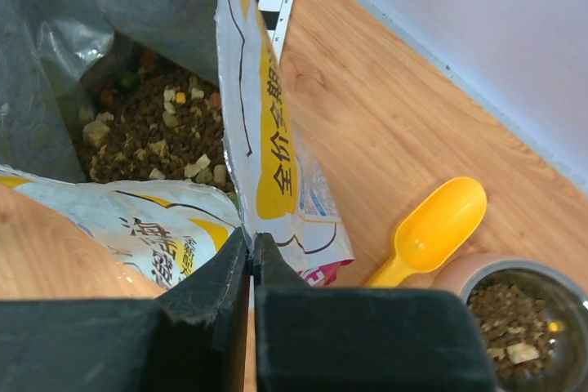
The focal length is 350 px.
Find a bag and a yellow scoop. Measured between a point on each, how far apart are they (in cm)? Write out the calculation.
Bag: pixel (20, 55), depth ≈ 19.5 cm
Yellow scoop: pixel (440, 224), depth ≈ 36.6 cm
Difference across the image ≈ 33.9 cm
Depth difference = 36.6 - 19.5 = 17.1 cm
Distance = sqrt(difference across the image^2 + depth difference^2) = sqrt(33.9^2 + 17.1^2) = 38.0 cm
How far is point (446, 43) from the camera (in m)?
0.476
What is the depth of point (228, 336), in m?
0.068
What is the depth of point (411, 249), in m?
0.371
